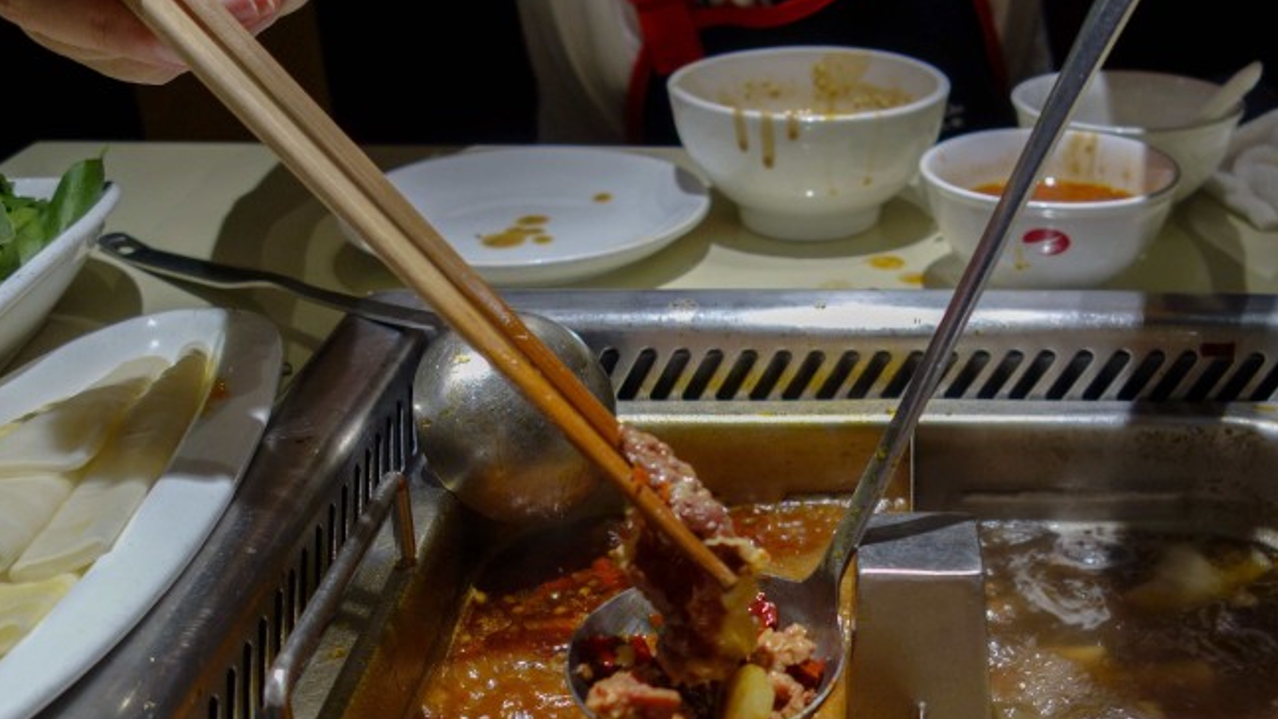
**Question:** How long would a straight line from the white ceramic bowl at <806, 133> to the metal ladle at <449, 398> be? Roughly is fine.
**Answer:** 227 millimeters.

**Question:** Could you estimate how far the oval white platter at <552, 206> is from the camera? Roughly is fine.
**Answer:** 765 millimeters.

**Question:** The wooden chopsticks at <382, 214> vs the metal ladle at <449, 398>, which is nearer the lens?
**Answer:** The wooden chopsticks.

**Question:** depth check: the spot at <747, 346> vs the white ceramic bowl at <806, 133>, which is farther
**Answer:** The white ceramic bowl at <806, 133>.

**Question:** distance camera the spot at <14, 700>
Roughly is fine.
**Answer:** 401 millimeters.

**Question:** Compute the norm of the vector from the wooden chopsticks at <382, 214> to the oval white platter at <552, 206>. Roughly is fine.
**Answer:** 353 millimeters.

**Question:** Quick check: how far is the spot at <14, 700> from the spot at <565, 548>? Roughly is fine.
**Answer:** 212 millimeters.

